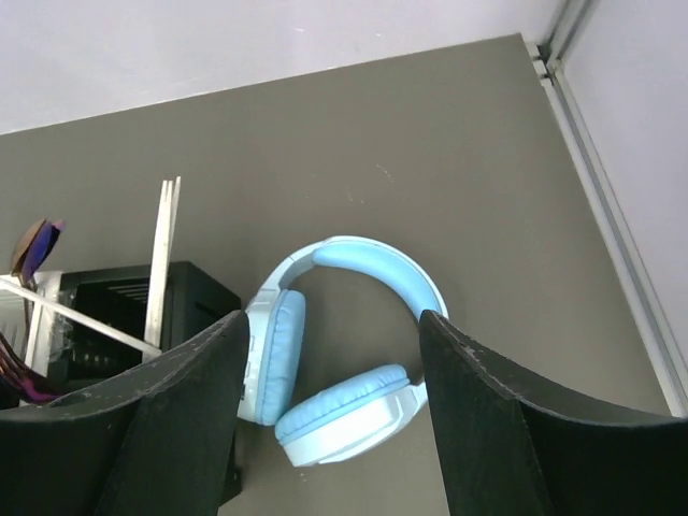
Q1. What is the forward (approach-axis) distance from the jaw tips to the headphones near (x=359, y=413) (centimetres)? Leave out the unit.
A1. 3.6

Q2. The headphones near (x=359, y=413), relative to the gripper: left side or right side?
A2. right

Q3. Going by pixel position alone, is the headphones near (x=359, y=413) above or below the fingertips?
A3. below

